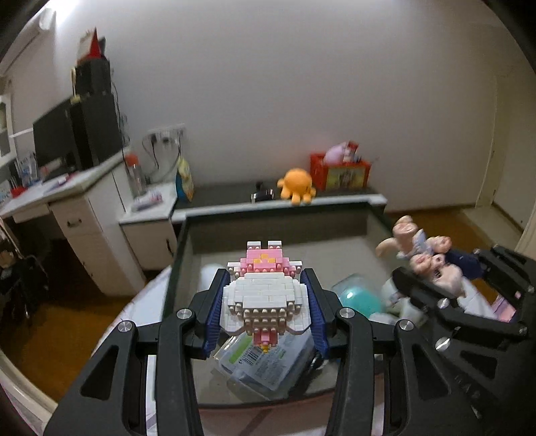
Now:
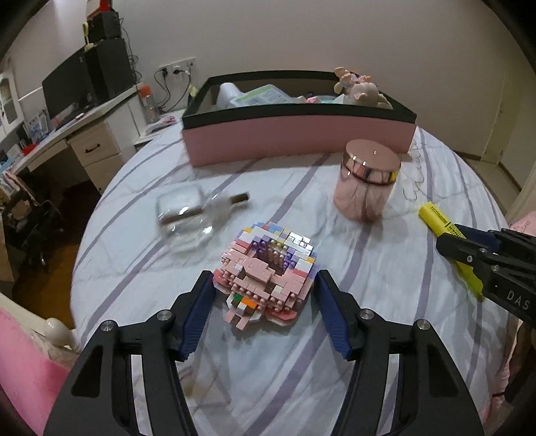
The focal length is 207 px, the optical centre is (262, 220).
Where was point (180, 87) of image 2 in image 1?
[168, 157]
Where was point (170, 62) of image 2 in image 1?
[160, 127]
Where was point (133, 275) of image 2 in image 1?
out of view
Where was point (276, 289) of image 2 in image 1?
moved
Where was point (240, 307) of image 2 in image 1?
moved
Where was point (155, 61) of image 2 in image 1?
[145, 124]
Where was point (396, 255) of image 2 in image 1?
out of view
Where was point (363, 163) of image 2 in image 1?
out of view
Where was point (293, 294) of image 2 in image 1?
moved
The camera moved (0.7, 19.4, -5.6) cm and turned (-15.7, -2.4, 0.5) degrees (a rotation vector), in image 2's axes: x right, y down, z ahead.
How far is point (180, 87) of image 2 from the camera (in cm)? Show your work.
Same point in image 1: (168, 157)
Lens distortion: too large to triangulate
Depth ≈ 103.7 cm
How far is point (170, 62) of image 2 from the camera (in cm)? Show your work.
Same point in image 1: (160, 127)
Lens distortion: too large to triangulate
Depth ≈ 90.3 cm
